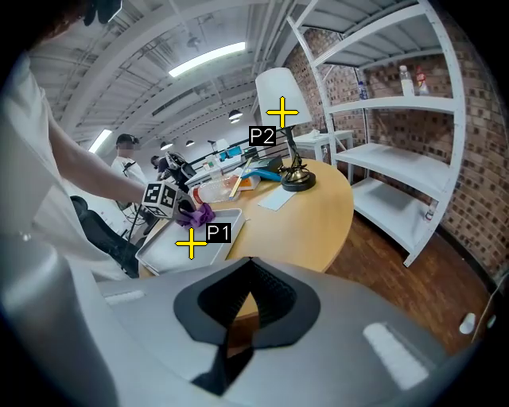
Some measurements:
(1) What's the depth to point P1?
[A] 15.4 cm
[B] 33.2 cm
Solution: B
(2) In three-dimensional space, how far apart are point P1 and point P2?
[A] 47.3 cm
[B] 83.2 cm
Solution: A
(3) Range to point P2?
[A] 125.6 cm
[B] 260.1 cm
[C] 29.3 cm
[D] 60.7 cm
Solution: C
